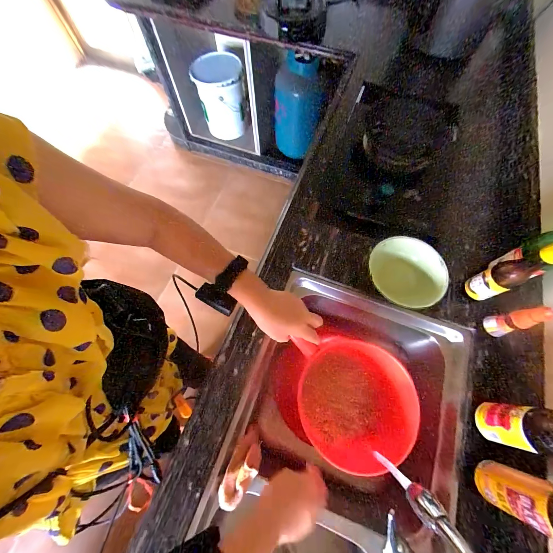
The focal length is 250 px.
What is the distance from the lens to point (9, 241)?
0.174m

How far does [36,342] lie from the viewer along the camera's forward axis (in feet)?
0.698

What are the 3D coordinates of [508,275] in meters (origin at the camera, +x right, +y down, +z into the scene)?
(0.440, -0.002, 0.477)

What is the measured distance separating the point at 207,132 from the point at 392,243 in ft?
5.122

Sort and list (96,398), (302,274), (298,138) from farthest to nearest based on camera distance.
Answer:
(298,138), (302,274), (96,398)

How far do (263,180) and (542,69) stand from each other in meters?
1.312

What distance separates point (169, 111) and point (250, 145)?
631 mm

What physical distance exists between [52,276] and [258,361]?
1.329ft

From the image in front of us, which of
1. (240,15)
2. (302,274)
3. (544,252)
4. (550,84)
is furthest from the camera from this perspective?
(240,15)

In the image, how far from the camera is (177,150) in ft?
5.819

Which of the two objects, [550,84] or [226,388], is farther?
[550,84]

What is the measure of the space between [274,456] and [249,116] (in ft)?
5.313

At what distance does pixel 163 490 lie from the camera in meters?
0.452

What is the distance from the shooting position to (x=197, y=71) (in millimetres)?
1393

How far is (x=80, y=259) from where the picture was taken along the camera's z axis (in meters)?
0.211

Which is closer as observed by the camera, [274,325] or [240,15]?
[274,325]

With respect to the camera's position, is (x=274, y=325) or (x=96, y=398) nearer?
(x=96, y=398)

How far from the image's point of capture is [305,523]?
1.260 feet

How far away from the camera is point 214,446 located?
49.0 centimetres

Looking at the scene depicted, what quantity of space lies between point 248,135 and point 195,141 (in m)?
0.409

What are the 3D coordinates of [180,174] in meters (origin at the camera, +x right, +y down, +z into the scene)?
(-0.706, -0.752, 1.846)

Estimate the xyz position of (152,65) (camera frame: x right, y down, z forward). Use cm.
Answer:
(-63.8, -108.8, 129.3)

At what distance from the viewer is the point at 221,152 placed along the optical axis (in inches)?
66.46
